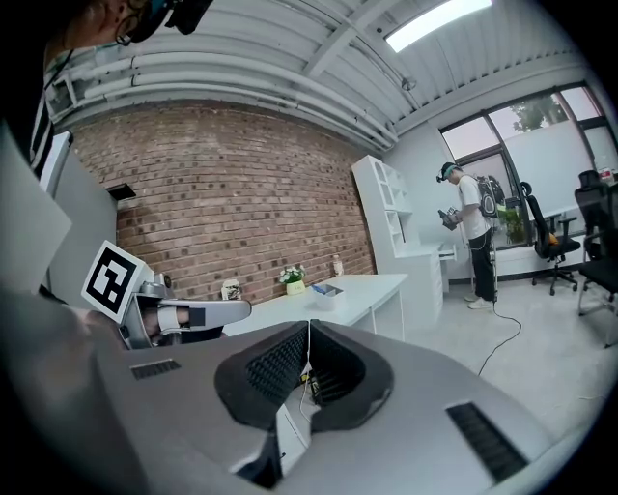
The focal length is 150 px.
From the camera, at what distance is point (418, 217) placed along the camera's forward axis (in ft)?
6.781

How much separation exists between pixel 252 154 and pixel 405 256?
1.646 m

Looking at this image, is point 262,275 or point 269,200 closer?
point 262,275

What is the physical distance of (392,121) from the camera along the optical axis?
189.1cm

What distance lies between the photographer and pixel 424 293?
1.143m

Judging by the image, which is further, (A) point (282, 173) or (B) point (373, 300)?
(A) point (282, 173)

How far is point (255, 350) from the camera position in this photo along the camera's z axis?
0.063m

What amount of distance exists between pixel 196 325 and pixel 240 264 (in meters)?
0.819

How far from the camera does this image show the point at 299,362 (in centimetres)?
9.0

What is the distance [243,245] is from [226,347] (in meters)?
0.922

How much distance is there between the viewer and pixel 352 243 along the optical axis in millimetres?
1478

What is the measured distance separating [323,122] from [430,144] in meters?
1.795

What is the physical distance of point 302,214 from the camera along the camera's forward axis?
1.183 metres

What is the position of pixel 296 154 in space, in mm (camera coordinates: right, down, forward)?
(-121, -890, 1249)

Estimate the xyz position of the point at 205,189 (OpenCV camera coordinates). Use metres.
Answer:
(-0.677, -0.374, 0.793)

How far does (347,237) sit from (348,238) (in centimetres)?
1.8

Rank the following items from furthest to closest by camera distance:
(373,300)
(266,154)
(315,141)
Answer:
(315,141), (266,154), (373,300)

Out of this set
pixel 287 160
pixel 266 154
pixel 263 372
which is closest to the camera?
pixel 263 372

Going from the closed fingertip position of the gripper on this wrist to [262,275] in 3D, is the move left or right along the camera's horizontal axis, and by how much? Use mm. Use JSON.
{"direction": "left", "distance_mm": 308}

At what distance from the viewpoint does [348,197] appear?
155.0 cm

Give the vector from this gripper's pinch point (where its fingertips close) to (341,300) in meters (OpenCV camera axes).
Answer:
(0.138, 0.163, 0.469)

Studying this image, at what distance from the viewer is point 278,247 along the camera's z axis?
40.50 inches

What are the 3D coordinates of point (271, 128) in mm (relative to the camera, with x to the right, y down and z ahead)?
(-357, -1132, 1133)

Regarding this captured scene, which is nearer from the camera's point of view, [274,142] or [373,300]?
[373,300]

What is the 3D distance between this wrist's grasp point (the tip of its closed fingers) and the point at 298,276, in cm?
86.3

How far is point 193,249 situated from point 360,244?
1.487m

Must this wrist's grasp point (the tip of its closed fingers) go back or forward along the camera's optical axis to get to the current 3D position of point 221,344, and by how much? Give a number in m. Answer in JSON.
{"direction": "back", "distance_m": 0.043}
